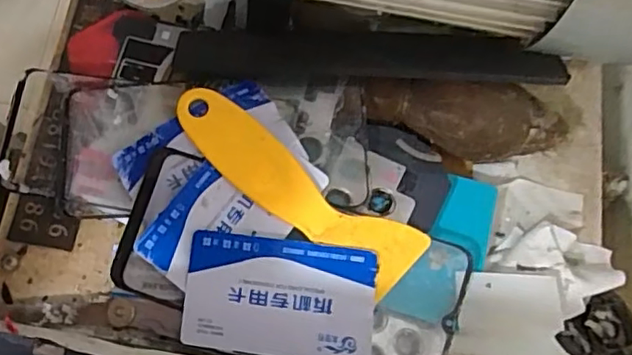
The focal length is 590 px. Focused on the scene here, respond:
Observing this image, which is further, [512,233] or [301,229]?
[512,233]

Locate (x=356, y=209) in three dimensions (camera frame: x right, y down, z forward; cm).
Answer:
(1.8, 1.5, 28.8)

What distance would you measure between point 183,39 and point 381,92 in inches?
4.17

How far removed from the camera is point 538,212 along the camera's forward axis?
0.33 meters

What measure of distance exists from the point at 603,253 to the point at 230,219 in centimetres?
19.2

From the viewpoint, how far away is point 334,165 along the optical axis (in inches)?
11.52

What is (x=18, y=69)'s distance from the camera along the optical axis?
1368 mm

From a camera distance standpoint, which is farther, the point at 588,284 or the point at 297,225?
the point at 588,284

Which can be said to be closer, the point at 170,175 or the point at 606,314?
the point at 170,175

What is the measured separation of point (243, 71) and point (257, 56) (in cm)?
1.1

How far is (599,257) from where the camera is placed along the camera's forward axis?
0.33m

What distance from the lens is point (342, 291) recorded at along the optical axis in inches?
10.77

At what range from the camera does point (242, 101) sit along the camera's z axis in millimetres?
293

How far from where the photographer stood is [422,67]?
11.72 inches

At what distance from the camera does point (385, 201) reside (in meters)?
0.30

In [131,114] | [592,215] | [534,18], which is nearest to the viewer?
[534,18]

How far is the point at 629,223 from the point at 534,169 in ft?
0.37

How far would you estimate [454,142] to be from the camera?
12.07 inches

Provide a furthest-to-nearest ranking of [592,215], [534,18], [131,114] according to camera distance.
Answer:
1. [592,215]
2. [131,114]
3. [534,18]

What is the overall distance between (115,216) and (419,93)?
164 millimetres

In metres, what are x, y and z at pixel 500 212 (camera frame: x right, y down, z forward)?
(0.092, 0.018, 0.323)

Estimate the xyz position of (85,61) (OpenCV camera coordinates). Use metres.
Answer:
(-0.129, -0.065, 0.311)

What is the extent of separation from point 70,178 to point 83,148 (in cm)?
1.7
